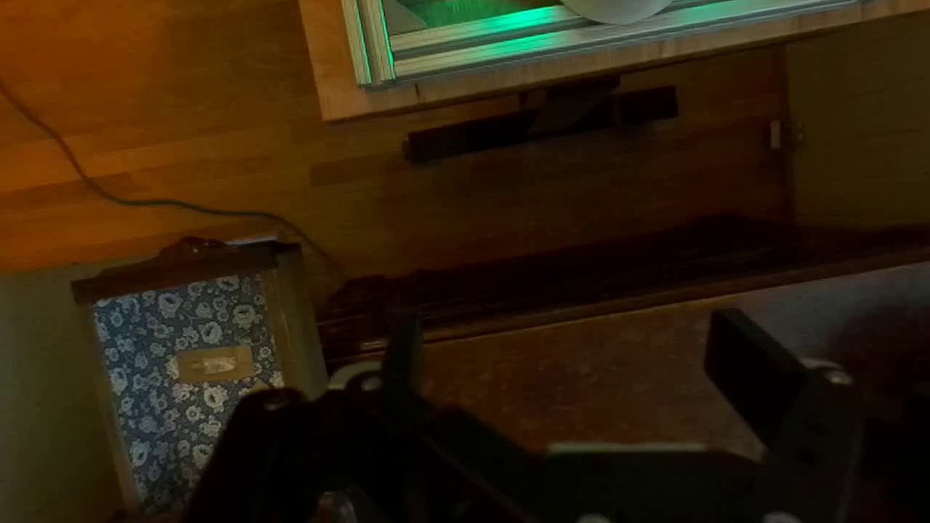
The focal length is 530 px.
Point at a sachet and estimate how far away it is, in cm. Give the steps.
Location: (214, 363)
Opposite edges: (177, 368), (254, 361)
Size in pixels = sqrt((254 - 177)**2 + (368 - 361)**2) = 77 px
True size ~ 7.5 cm
Distance from the camera = focal length * true size / size in pixels = 530 * 7.5 / 77 = 51.6 cm
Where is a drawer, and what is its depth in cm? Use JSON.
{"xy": [294, 323], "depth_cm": 46.1}
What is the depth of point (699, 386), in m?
0.533
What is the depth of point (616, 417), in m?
0.540
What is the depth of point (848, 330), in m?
0.516
